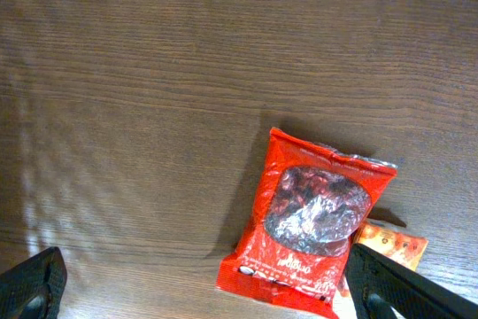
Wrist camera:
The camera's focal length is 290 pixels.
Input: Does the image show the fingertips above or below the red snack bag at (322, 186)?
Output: below
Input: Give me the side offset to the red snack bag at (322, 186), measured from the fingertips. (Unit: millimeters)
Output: 99 millimeters to the right
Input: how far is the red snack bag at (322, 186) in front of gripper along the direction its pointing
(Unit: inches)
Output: 5.5 inches
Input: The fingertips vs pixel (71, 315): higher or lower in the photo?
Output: higher
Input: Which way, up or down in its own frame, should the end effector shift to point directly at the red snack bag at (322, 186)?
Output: down
